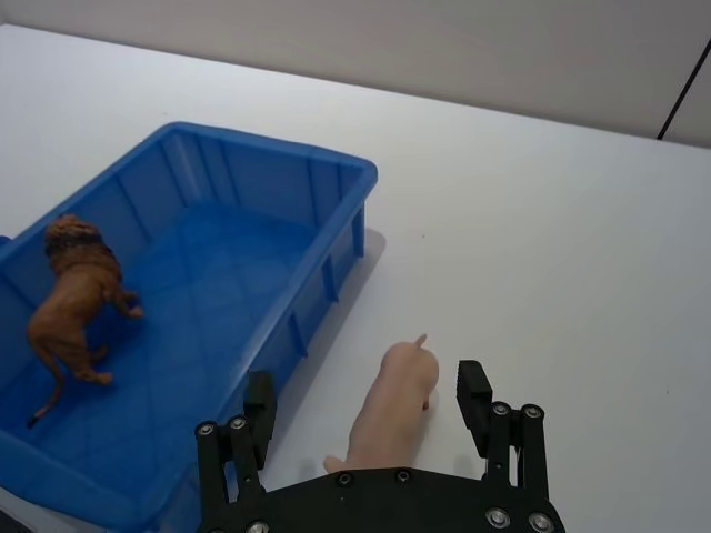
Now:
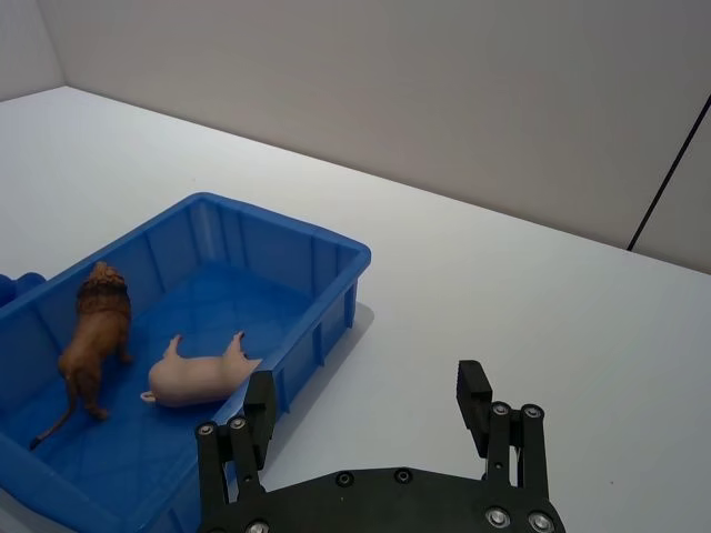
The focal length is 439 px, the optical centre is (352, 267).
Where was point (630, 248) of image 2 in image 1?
[660, 136]
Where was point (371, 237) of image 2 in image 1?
[374, 153]
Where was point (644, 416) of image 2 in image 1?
[695, 320]
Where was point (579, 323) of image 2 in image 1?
[613, 227]
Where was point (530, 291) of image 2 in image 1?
[555, 197]
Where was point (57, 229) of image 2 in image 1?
[22, 184]
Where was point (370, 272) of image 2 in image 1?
[378, 191]
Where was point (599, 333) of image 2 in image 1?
[636, 235]
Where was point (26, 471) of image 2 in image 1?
[13, 458]
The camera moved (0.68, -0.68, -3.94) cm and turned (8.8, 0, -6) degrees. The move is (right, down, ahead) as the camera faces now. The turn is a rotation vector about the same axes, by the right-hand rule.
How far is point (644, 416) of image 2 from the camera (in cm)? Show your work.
Same point in image 1: (695, 320)
Lens distortion: small
Without the rotation = (695, 320) rotated by (-8.8, 0, 6) degrees = (697, 428)
Shift in x = 697 − 644 = 53 px
Pixels from centre = 697 − 352 = 345 px
Depth = (focal length × move right − pixels from centre × move ahead) ÷ shift = (439 × 0.68 − 345 × (-3.94)) ÷ 53 = (298.52 − (-1359.3)) ÷ 53 = 1657.82 ÷ 53 = 31.3 cm
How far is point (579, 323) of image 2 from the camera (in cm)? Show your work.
Same point in image 1: (613, 227)
Lens distortion: small
Without the rotation = (613, 227) rotated by (-8.8, 0, 6) degrees = (613, 322)
Shift in x = 613 − 579 = 34 px
Pixels from centre = 613 − 352 = 261 px
Depth = (focal length × move right − pixels from centre × move ahead) ÷ shift = (439 × 0.68 − 261 × (-3.94)) ÷ 34 = (298.52 − (-1028.34)) ÷ 34 = 1326.86 ÷ 34 = 39.0 cm
